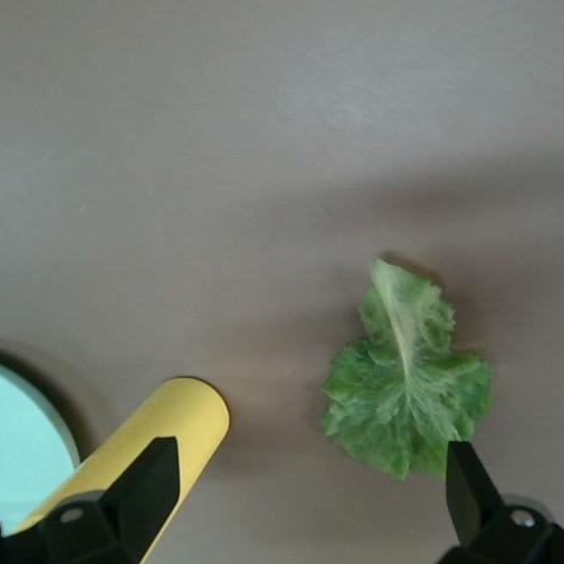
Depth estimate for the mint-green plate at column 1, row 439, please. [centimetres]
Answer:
39.1 cm.
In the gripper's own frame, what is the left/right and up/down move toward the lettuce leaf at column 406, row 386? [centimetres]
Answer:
5.2 cm to the right and 2.5 cm down.
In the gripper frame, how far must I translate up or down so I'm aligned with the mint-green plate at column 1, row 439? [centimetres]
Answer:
9.9 cm down.
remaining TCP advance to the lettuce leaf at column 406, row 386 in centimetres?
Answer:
14.3 cm.
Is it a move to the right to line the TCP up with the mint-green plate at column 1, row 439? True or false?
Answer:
False.
